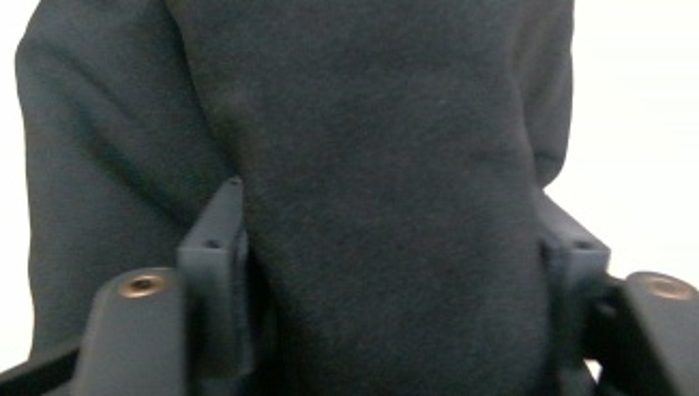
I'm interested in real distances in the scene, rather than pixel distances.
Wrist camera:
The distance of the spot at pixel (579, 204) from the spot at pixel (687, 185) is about 3.3 cm.
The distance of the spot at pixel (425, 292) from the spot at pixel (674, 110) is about 11.1 cm.
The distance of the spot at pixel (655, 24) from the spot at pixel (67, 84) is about 15.8 cm.
